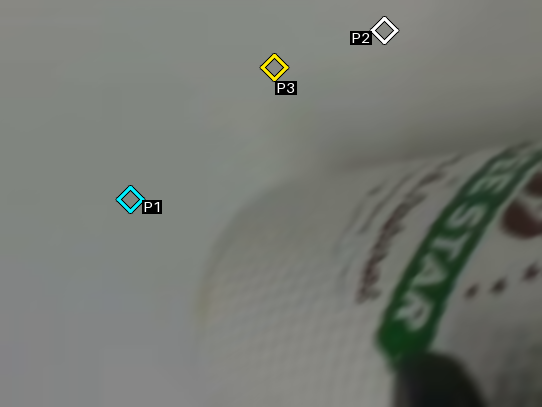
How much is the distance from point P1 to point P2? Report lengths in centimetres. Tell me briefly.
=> Straight line: 10.4 centimeters.
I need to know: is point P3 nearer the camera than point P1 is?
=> yes
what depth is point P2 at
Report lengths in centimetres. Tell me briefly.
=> That's 22.9 centimeters.
